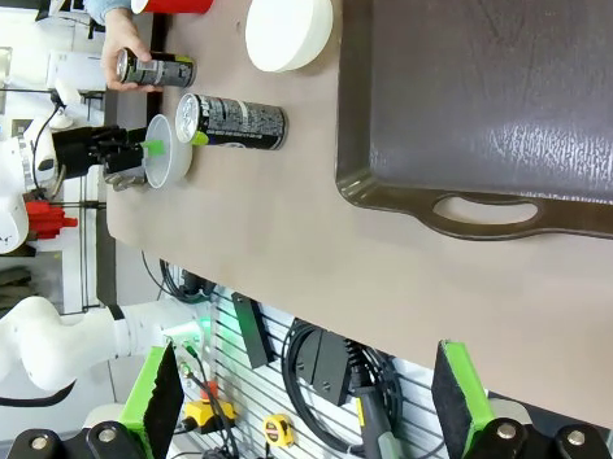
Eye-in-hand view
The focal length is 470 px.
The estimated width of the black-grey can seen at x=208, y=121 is 1.9 inches.
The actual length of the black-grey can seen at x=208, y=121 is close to 4.8 inches.
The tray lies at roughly 12.1 inches from the camera.
